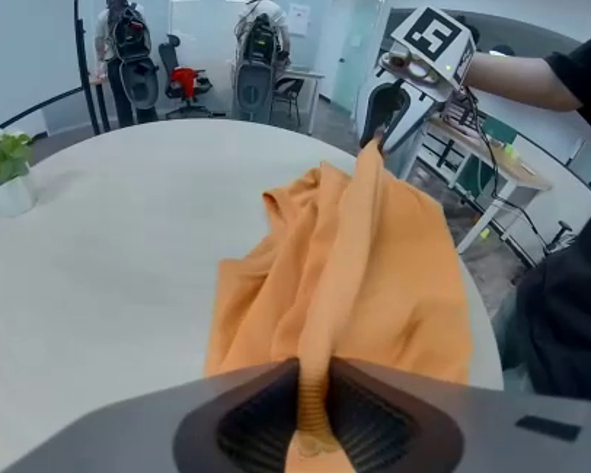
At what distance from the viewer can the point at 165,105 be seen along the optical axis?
2639mm

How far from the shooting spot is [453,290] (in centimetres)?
21.4

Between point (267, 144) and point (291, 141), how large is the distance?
0.067 metres

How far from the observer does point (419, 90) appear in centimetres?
22.6

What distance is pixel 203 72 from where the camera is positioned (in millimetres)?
2544

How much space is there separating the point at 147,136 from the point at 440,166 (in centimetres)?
312.6

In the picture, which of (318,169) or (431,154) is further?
(431,154)

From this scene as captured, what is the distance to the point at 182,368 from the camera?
0.153 metres

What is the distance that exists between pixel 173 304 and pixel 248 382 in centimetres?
15.2

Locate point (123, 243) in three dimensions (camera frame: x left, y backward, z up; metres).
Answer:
(0.216, -0.238, -0.006)

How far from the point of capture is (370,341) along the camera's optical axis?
0.172 metres

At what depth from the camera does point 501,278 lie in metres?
1.355

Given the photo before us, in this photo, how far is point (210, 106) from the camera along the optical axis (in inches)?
115.25

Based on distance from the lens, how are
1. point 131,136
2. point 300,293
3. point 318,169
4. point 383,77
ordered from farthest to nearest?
1. point 131,136
2. point 318,169
3. point 383,77
4. point 300,293

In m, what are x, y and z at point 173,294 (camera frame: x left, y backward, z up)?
(0.122, -0.201, -0.057)

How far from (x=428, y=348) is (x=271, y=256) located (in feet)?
0.577

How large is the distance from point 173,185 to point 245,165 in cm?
13.5

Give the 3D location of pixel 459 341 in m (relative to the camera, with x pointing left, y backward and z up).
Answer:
(-0.151, -0.159, -0.095)

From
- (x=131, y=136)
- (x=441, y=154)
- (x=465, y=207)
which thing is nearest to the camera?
(x=131, y=136)

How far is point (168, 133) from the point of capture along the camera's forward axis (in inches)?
19.62

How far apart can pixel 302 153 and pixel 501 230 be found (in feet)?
8.221

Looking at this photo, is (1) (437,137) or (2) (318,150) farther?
(1) (437,137)

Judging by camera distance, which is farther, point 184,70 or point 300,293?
point 184,70
